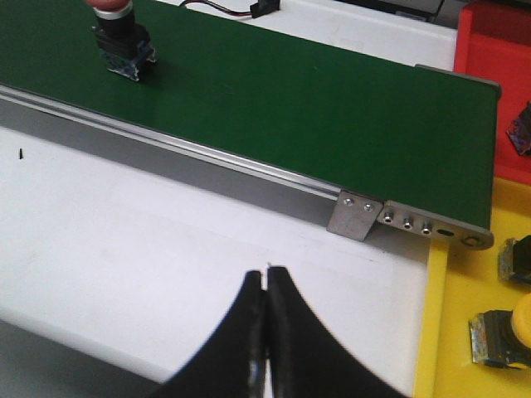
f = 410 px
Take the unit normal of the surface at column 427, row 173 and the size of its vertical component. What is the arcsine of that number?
About 89°
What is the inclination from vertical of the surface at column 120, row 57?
About 1°
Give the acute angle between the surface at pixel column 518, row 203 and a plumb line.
About 18°
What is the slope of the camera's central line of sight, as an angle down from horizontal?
About 60°
